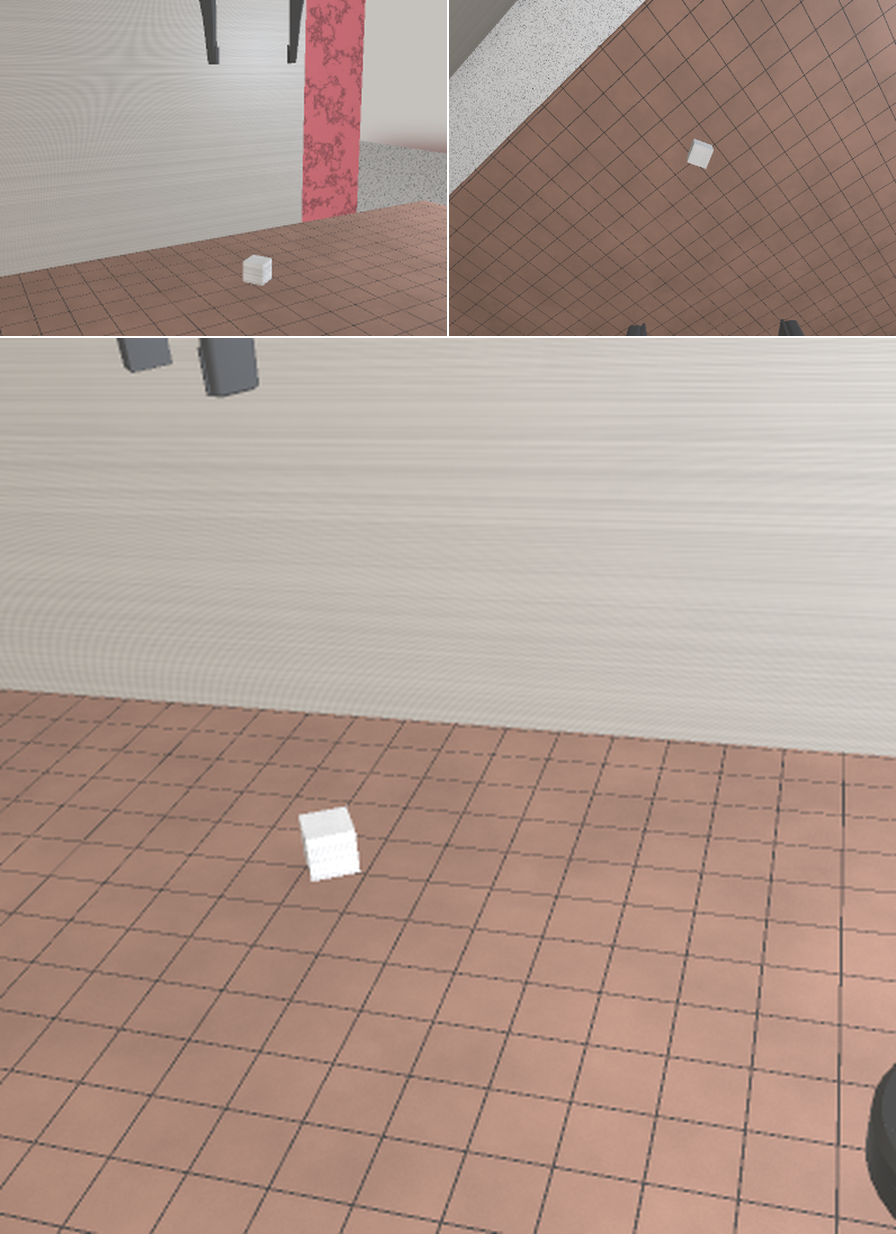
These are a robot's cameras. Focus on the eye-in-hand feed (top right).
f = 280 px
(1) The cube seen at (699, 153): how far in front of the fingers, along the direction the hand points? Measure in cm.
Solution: 20.6 cm
